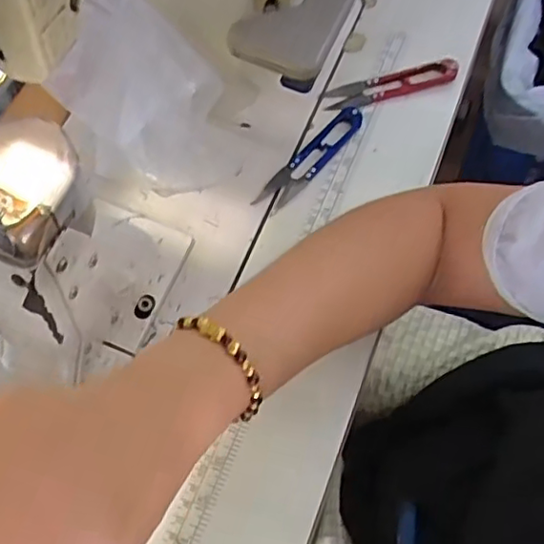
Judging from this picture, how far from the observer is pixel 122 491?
0.220 meters

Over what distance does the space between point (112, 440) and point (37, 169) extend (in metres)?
0.128

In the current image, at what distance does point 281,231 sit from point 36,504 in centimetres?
30.1

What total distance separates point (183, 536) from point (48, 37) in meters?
0.298

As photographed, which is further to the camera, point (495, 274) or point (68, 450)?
point (495, 274)

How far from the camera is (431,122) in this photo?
1.654ft

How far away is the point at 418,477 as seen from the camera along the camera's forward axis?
0.494 meters

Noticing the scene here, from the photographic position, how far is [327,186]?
1.589 ft

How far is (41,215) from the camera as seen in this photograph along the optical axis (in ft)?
0.901

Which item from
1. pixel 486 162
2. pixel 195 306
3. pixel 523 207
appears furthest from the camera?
pixel 486 162

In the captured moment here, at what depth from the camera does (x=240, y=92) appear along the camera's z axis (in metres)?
0.520

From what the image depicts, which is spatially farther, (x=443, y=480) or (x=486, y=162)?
(x=486, y=162)

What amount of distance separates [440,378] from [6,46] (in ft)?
1.626

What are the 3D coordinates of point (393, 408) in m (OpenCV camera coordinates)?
(0.118, 0.133, 0.603)

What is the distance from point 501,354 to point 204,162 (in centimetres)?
32.9

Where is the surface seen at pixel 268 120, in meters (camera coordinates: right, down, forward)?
(-0.003, -0.128, 0.519)

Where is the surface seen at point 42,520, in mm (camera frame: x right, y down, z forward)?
(-72, 78, 195)

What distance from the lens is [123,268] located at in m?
0.435

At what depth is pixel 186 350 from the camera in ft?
0.858

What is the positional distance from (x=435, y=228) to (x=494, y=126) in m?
0.389

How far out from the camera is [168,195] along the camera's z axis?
47.2 cm

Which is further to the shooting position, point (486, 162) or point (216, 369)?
point (486, 162)

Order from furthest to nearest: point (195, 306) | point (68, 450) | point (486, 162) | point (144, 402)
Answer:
point (486, 162)
point (195, 306)
point (144, 402)
point (68, 450)
